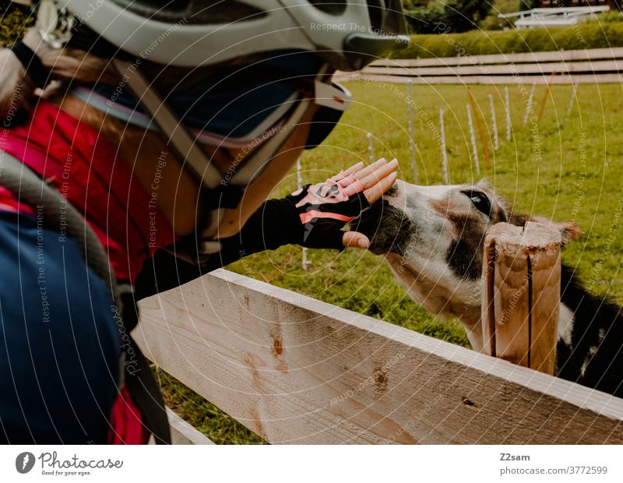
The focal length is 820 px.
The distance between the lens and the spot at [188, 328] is 105.8 cm.
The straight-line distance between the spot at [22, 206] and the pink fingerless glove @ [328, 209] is 37.6 cm.
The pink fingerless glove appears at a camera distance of 99.2 cm.
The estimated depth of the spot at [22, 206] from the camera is 74.4 cm.
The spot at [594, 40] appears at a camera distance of 96.4 cm.
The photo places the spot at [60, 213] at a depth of 75.1 cm.
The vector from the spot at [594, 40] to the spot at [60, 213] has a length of 64.0 cm.
